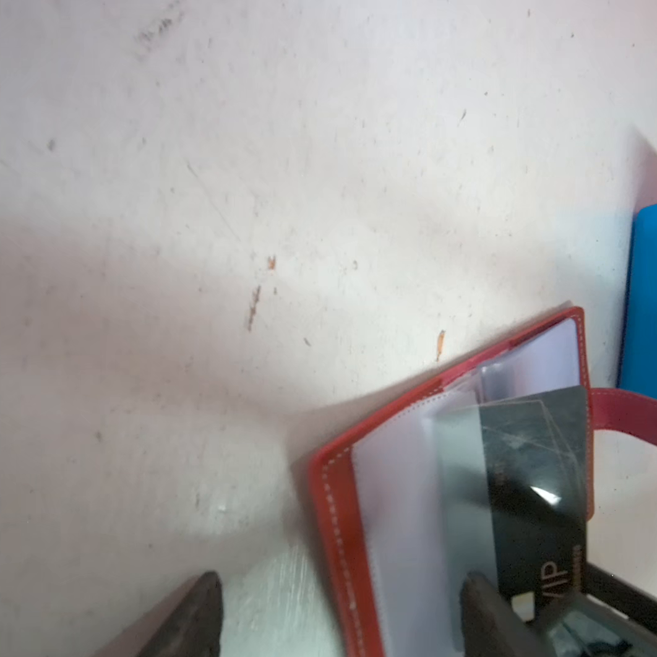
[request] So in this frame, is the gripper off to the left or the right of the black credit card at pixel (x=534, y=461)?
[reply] Left
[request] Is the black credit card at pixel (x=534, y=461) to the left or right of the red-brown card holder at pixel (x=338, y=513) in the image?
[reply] Right
